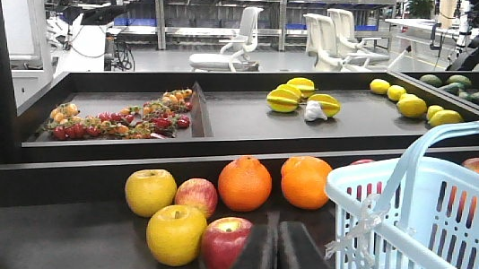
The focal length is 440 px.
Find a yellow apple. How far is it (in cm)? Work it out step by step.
Position in the image: (150, 188)
Opposite edges: (125, 193), (175, 193)
Apparent span = 175 − 125 = 50 px
True span ≈ 7.9 cm
Depth = focal length × true span / apparent span = 440 × 7.9 / 50 = 69.5 cm
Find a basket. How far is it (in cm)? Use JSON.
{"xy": [473, 229], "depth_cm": 55.9}
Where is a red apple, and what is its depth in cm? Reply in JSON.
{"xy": [226, 233], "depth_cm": 57.1}
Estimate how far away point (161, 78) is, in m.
1.522
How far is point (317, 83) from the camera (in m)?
1.641
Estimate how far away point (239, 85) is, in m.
1.583
